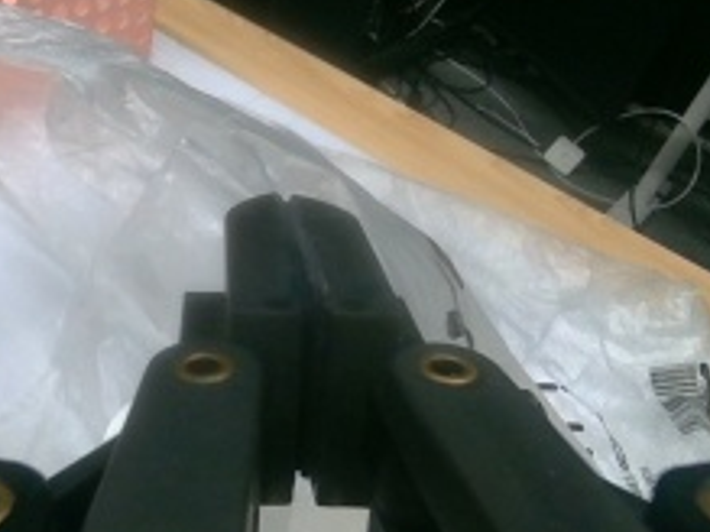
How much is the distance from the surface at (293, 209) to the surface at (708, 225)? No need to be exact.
1.79 m.
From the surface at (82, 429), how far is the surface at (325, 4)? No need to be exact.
1.43 m.
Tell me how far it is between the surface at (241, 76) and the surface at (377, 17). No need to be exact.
1.37 m.
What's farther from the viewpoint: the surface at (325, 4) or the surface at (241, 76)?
The surface at (325, 4).
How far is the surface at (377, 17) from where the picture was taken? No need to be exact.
1.76 m.
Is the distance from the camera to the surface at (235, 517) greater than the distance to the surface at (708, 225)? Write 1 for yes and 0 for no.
0
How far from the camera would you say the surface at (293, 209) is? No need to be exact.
0.11 m.
